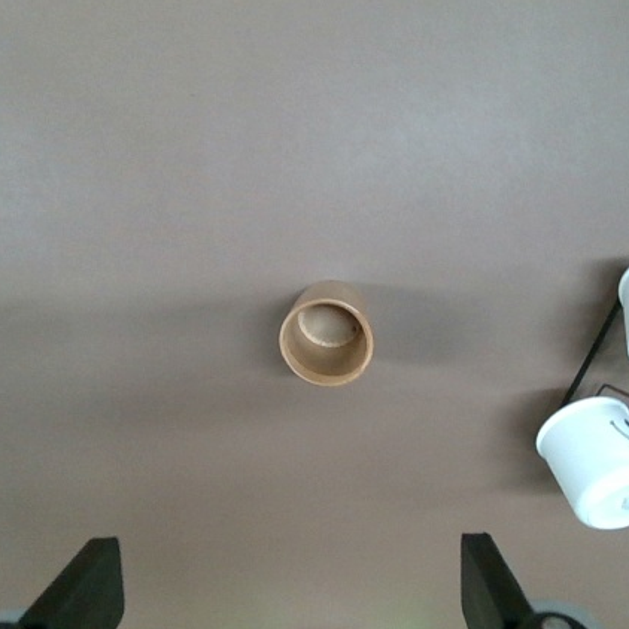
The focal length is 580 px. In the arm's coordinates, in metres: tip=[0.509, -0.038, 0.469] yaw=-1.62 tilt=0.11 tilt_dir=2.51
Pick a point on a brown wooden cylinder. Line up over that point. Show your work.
Brown wooden cylinder: at (330, 334)
Going straight down, the gripper lands at: (344, 299)
Gap right in the picture ~ -0.014 m
Gap up in the picture ~ -0.032 m
Picture right, in the arm's axes = (cos(yaw), sin(yaw)) = (cos(-1.62), sin(-1.62)) = (-0.049, -0.999)
Picture up, in the arm's axes = (-sin(yaw), cos(yaw)) = (0.999, -0.049)
Move = gap right * picture right + gap up * picture up = -0.014 * (-0.049, -0.999) + (-0.032) * (0.999, -0.049) = (-0.031, 0.016) m
Goal = tip + move = (0.509, -0.038) + (-0.031, 0.016) = (0.478, -0.022) m
Length of the move = sqrt((-0.031)**2 + 0.016**2) = 0.035 m
Lined up to begin with (within 0.02 m)? 0.035 >= 0.02, so no
